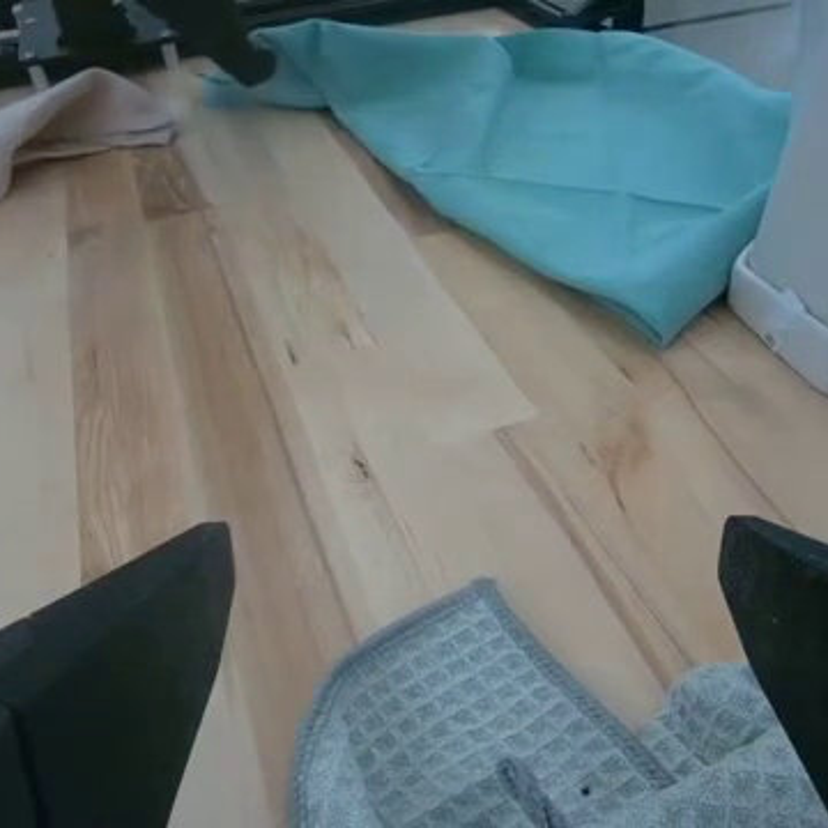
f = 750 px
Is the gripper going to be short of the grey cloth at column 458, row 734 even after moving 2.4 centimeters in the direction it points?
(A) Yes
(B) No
A
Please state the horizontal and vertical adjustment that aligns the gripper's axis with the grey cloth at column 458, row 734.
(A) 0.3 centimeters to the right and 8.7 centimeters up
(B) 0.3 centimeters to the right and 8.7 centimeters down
B
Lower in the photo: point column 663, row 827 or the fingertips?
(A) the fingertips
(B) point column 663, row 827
B
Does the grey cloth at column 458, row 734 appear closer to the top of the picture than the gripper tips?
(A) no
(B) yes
A
